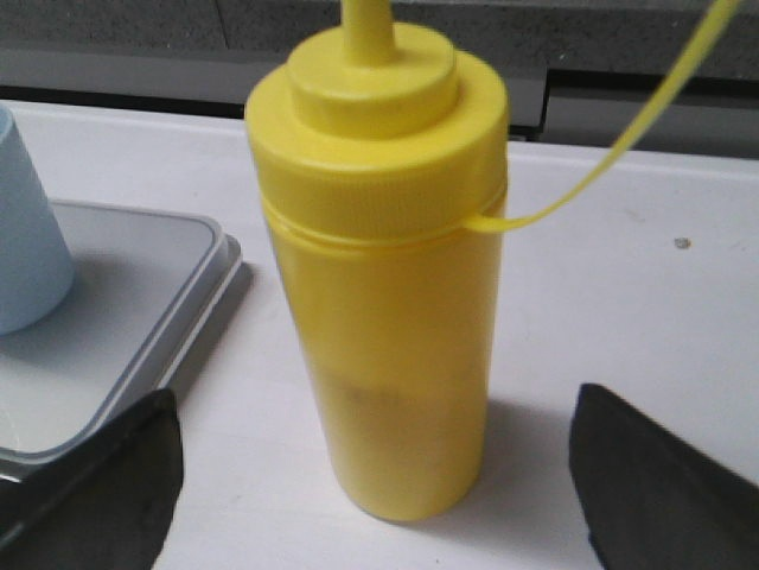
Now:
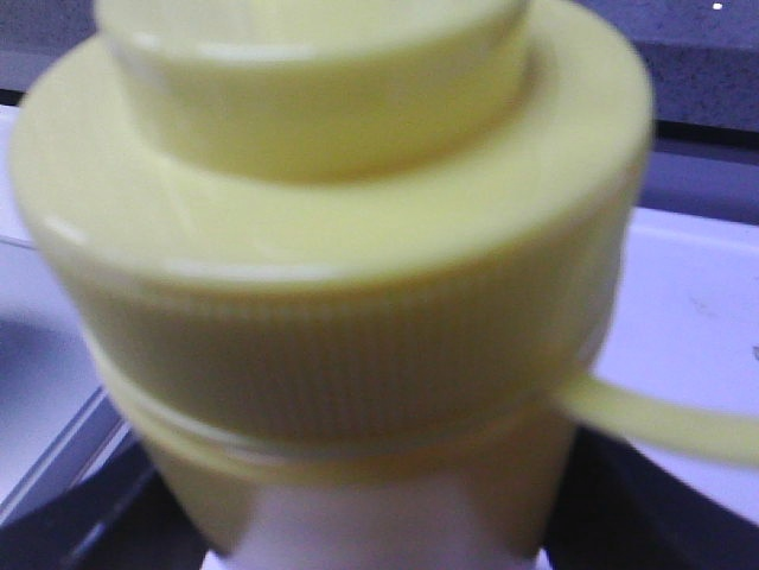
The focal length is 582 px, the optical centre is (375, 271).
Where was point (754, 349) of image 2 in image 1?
[676, 241]
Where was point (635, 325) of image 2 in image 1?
[584, 234]
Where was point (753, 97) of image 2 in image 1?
[662, 47]
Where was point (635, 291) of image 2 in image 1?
[582, 209]
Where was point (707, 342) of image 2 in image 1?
[640, 240]
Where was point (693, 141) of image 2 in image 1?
[619, 89]
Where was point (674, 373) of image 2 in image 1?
[616, 263]
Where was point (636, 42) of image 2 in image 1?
[568, 8]
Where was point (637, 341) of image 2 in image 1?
[587, 244]
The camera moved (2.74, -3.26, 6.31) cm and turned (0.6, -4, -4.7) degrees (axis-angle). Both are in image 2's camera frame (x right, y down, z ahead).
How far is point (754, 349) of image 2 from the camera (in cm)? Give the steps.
Same point in image 1: (676, 241)
Lens distortion: small
Corrected for the turn = (676, 241) rotated by (-0.6, 4, 4.7) degrees = (731, 273)
Disparity in y = 273 - 349 = -76 px
Pixels from centre = 273 - 271 = 2 px
Depth = (focal length · move down - pixels from centre · move ahead) / disparity = (582 · (-3.26) - 2 · 6.31) / (-76) = (-1897.32 - 12.62) / (-76) = -1909.94 / (-76) = 25.1 cm
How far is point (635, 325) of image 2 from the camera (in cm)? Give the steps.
Same point in image 1: (584, 234)
Lens distortion: small
Corrected for the turn = (584, 234) rotated by (-0.6, 4, 4.7) degrees = (633, 259)
Disparity in y = 259 - 325 = -66 px
Pixels from centre = 259 - 271 = -12 px
Depth = (focal length · move down - pixels from centre · move ahead) / disparity = (582 · (-3.26) - (-12) · 6.31) / (-66) = (-1897.32 - (-75.72)) / (-66) = -1821.6 / (-66) = 27.6 cm
